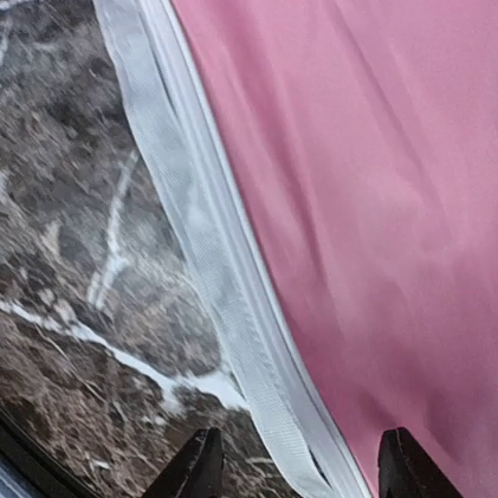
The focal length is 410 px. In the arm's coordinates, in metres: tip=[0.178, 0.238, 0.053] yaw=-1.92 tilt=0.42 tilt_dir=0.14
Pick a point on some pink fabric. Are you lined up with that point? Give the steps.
Pink fabric: at (437, 208)
Spot straight below the gripper: (327, 378)
Offset right in the image ≈ 0.037 m
Offset up in the image ≈ 0.060 m
Image right, in the arm's axes = (cos(yaw), sin(yaw)) = (cos(-1.92), sin(-1.92)) = (-0.342, -0.940)
Image up, in the arm's axes = (-sin(yaw), cos(yaw)) = (0.940, -0.342)
Move = offset right · image right + offset up · image up = 0.037 · (-0.342, -0.940) + 0.060 · (0.940, -0.342) = (0.044, -0.055) m
Target = tip + move = (0.178, 0.238) + (0.044, -0.055) = (0.222, 0.183) m
Distance to move = √(0.044² + (-0.055)²) = 0.070 m
Lined up (within 0.02 m)? 0.070 ≥ 0.02, so no
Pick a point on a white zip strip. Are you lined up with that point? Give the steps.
White zip strip: at (174, 129)
Spot straight below the gripper: (327, 378)
Offset right in the image ≈ -0.058 m
Offset up in the image ≈ 0.091 m
Image right, in the arm's axes = (cos(yaw), sin(yaw)) = (cos(-1.92), sin(-1.92)) = (-0.342, -0.940)
Image up, in the arm's axes = (-sin(yaw), cos(yaw)) = (0.940, -0.342)
Move = offset right · image right + offset up · image up = -0.058 · (-0.342, -0.940) + 0.091 · (0.940, -0.342) = (0.105, 0.023) m
Target = tip + move = (0.178, 0.238) + (0.105, 0.023) = (0.283, 0.261) m
Distance to move = √(0.105² + 0.023²) = 0.107 m
Lined up (within 0.02 m)? 0.107 ≥ 0.02, so no
